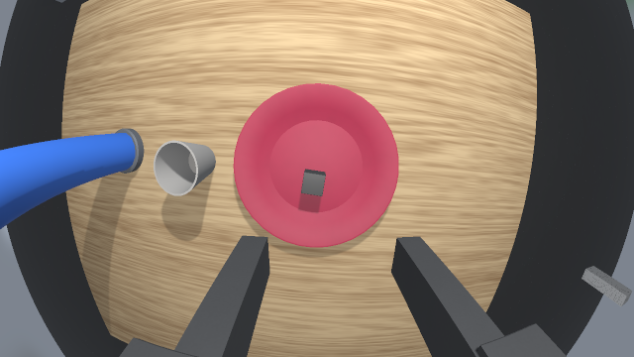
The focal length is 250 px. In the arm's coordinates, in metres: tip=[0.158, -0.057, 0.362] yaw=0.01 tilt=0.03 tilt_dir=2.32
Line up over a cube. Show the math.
Cube: at (313, 182)
Where the gripper would land: (323, 168)
Offset right in the picture ≈ -0.014 m
Offset up in the picture ≈ -0.018 m
Picture right, in the arm's axes = (cos(yaw), sin(yaw)) = (cos(0.01), sin(0.01)) = (1.000, 0.010)
Picture up, in the arm's axes = (-sin(yaw), cos(yaw)) = (-0.010, 1.000)
Move = offset right × picture right + offset up × picture up = -0.014 × (1.000, 0.010) + (-0.018) × (-0.010, 1.000) = (-0.014, -0.018) m
Target = tip + move = (0.158, -0.057) + (-0.014, -0.018) = (0.144, -0.075) m
Length of the move = √((-0.014)² + (-0.018)²) = 0.023 m
Lined up before moving (within 0.02 m)? 0.023 ≥ 0.02, so no
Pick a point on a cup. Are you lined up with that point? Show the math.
Cup: at (181, 166)
Where the gripper would land: (323, 168)
Offset right in the picture ≈ -0.241 m
Offset up in the picture ≈ 0.002 m
Picture right, in the arm's axes = (cos(yaw), sin(yaw)) = (cos(0.01), sin(0.01)) = (1.000, 0.010)
Picture up, in the arm's axes = (-sin(yaw), cos(yaw)) = (-0.010, 1.000)
Move = offset right × picture right + offset up × picture up = -0.241 × (1.000, 0.010) + 0.002 × (-0.010, 1.000) = (-0.241, 0.000) m
Target = tip + move = (0.158, -0.057) + (-0.241, 0.000) = (-0.083, -0.057) m
Length of the move = √((-0.241)² + 0.000²) = 0.241 m
Lined up (within 0.02 m)? 0.241 ≥ 0.02, so no
